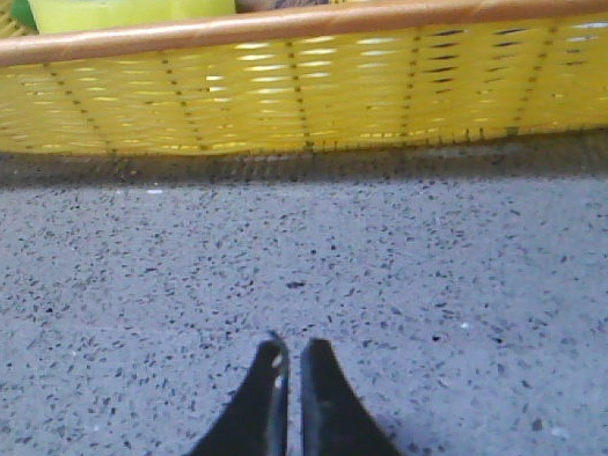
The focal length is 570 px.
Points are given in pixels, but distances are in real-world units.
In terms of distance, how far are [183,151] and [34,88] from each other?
6.5 cm

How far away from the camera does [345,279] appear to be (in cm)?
19.5

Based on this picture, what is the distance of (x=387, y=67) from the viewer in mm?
199

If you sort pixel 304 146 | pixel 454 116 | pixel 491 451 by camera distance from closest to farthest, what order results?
pixel 491 451
pixel 454 116
pixel 304 146

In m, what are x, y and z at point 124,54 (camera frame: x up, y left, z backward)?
(0.061, 0.063, -0.199)

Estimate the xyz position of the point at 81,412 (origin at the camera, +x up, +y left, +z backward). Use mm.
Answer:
(-53, 64, -162)

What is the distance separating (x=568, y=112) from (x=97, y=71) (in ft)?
0.586

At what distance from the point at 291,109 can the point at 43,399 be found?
0.134m

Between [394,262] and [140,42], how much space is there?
0.116 m

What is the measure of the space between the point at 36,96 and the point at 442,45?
0.514 ft

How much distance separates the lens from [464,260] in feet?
0.647

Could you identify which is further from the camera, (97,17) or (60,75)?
(97,17)

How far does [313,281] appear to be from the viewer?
0.196 m

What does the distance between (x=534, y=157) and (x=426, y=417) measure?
0.449 ft

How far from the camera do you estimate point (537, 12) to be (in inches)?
6.86

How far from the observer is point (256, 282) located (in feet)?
0.650

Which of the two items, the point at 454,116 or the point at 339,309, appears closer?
the point at 339,309

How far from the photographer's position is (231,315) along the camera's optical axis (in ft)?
0.613

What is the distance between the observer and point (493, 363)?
164 mm

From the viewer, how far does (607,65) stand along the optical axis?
0.644ft

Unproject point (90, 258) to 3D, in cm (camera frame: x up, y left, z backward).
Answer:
(-1.2, 8.2, -21.6)

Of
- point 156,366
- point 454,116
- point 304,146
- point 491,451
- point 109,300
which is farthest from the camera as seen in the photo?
point 304,146
